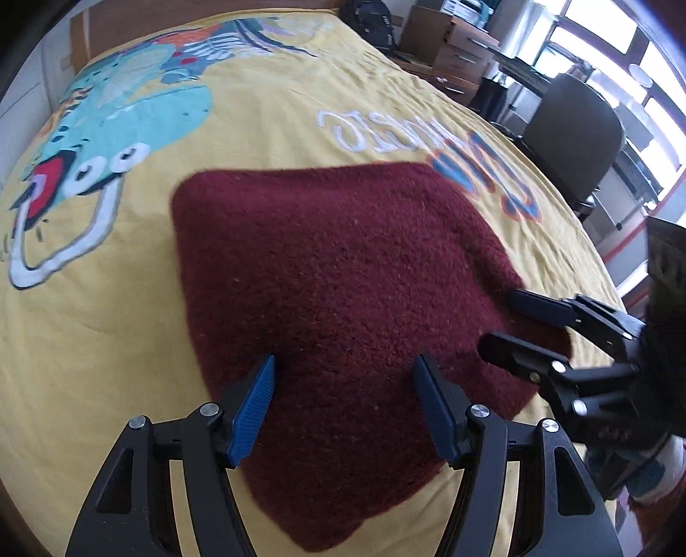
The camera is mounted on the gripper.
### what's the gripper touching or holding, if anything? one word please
cloth

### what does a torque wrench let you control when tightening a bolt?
how much torque is applied

### Say whether the spot at [487, 112] is located less than 200 centimeters from the camera that shot this.
yes

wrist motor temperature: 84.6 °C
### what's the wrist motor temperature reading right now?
The wrist motor temperature is 84.6 °C.

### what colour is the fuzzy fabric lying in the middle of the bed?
dark red, like maroon

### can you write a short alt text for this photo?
Robot grippers reach over a piece of fabric spread on a cartoon-print bedspread in a room with a desk and chair.

